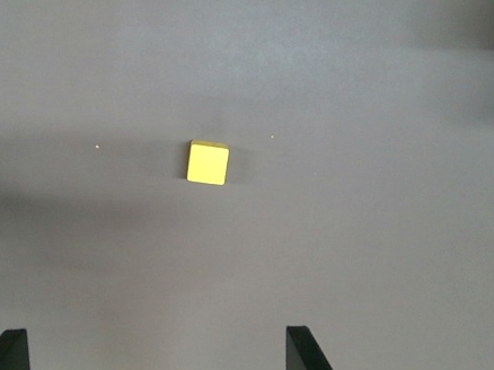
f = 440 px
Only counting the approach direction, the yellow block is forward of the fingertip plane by 407 millimeters.
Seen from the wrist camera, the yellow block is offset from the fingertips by 42 millimeters right.
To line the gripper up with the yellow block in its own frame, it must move 38 millimeters up.
